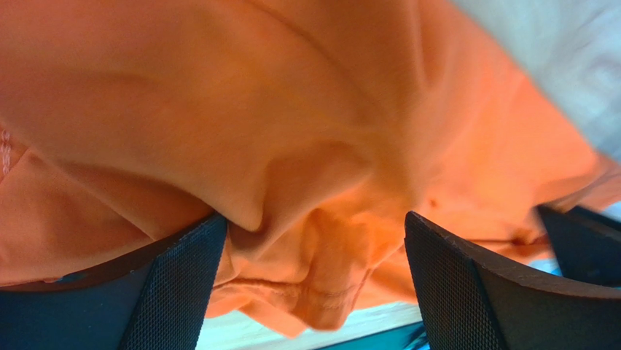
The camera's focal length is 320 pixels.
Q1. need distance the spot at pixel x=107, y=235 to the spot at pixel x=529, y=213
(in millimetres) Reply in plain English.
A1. I get 338 mm.

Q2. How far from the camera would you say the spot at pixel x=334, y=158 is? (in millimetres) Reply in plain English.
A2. It's 146 mm away.

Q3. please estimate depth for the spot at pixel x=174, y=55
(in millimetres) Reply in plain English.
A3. It's roughly 98 mm from the lens.

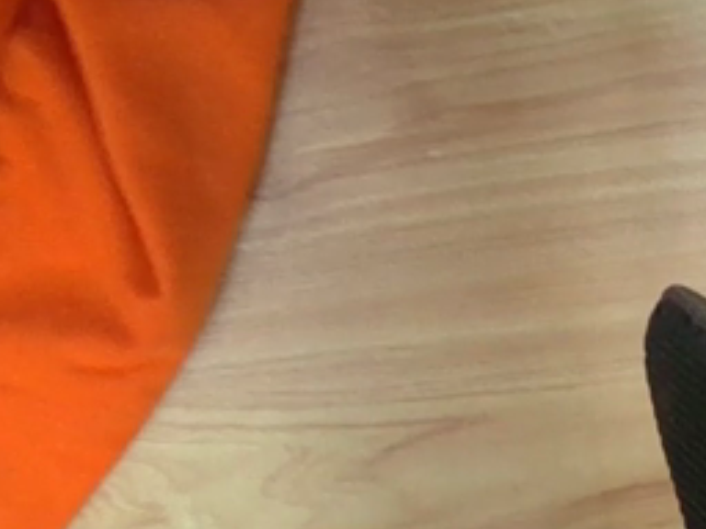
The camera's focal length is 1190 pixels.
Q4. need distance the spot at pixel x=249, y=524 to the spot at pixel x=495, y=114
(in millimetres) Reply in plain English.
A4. I get 119 mm.

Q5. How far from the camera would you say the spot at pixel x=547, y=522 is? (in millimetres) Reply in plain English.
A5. It's 283 mm away.

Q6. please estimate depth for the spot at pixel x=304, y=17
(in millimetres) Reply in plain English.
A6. It's roughly 247 mm from the lens.

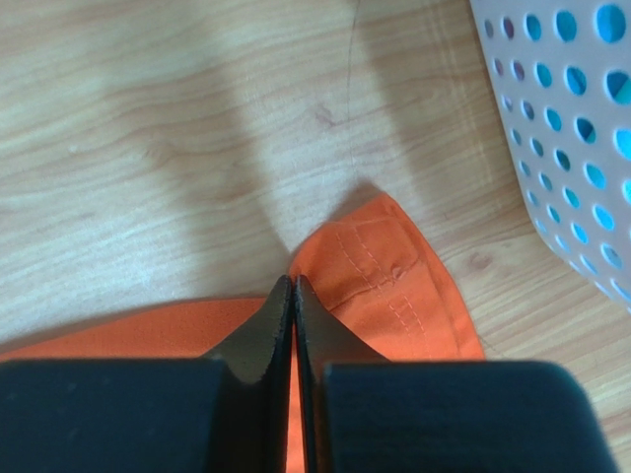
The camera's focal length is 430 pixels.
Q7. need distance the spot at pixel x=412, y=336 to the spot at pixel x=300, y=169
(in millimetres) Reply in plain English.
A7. I get 78 mm.

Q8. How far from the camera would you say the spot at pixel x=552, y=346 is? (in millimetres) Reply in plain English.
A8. It's 189 mm away.

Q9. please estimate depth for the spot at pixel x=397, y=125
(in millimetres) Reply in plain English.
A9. It's roughly 144 mm from the lens.

